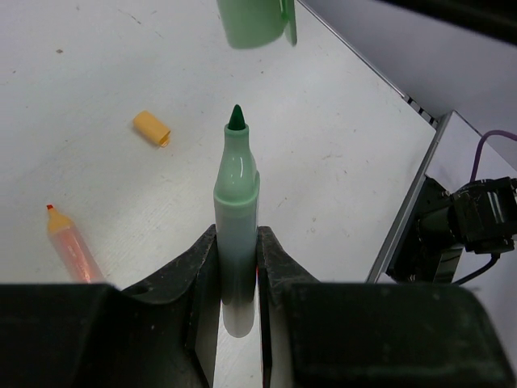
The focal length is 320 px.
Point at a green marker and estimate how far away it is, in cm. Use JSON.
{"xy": [237, 183], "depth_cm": 9.7}
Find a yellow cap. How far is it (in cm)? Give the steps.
Pixel: (146, 123)
Edges: (146, 136), (159, 121)
Apparent span = sqrt((159 - 146)^2 + (136 - 121)^2) = 20 px
Actual span ≈ 2.4 cm
Depth = focal length * actual span / apparent span = 320 * 2.4 / 20 = 38.4 cm
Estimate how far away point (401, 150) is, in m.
0.539
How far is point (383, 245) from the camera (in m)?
0.462
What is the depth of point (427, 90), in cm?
61.2
